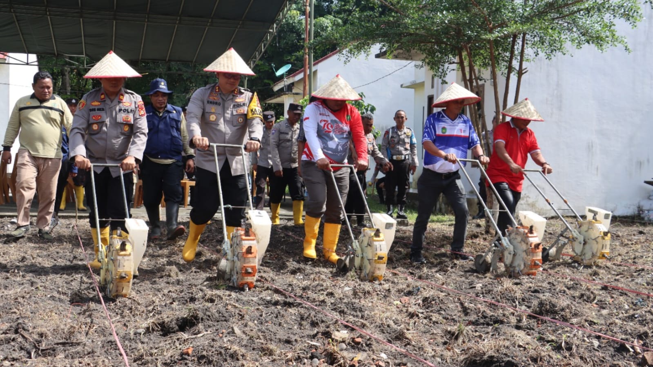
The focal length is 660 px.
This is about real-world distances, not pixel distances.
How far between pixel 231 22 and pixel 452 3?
5.42 meters

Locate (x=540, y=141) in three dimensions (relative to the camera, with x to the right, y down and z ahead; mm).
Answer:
(4075, -802, 12516)

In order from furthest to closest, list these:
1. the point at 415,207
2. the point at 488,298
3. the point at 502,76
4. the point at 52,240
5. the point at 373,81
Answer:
1. the point at 373,81
2. the point at 415,207
3. the point at 502,76
4. the point at 52,240
5. the point at 488,298

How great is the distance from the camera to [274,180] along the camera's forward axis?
9.99 metres

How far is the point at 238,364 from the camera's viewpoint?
3.60 metres

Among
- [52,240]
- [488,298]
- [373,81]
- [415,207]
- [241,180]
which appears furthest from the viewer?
[373,81]

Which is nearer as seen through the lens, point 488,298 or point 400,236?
point 488,298

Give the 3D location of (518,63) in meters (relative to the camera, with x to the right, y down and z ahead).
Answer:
(3.41, -2.13, 11.69)

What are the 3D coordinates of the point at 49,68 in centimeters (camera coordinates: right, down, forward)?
(-1040, -430, 2461)

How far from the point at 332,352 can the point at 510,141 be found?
175 inches

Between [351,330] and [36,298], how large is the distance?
7.85 ft

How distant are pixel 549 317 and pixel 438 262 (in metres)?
2.42

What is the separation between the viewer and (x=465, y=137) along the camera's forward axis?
703cm

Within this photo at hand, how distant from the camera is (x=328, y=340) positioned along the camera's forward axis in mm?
4000

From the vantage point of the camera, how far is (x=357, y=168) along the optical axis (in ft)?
21.6

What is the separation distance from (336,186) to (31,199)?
12.9 ft

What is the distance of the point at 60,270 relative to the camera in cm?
611

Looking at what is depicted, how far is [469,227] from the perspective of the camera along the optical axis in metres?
10.1

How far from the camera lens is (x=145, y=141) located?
6.00 metres

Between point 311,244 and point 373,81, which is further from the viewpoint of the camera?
point 373,81

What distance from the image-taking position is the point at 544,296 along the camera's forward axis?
5301 millimetres

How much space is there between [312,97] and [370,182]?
30.8 feet

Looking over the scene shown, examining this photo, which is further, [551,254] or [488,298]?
[551,254]
